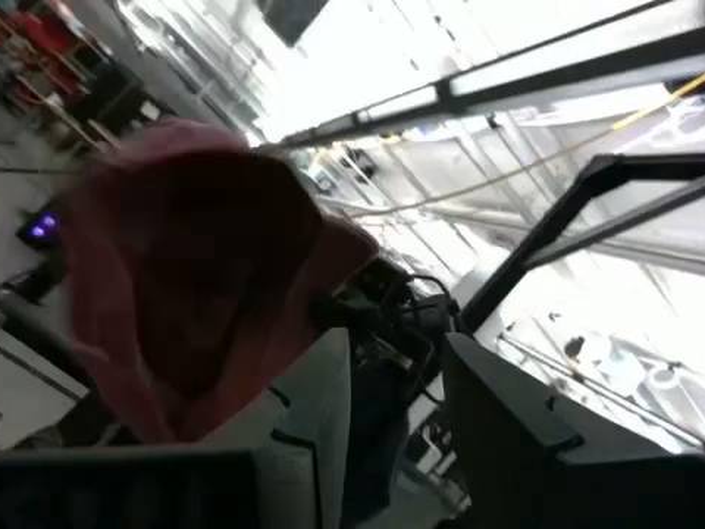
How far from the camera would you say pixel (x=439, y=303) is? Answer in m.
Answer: Approximately 0.539m.
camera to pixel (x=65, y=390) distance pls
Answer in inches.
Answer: About 103.2in.
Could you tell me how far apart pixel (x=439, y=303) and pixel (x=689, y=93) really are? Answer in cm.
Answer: 205.9cm
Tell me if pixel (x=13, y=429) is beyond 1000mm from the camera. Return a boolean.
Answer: true
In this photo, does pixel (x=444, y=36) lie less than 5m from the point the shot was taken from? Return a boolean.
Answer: true
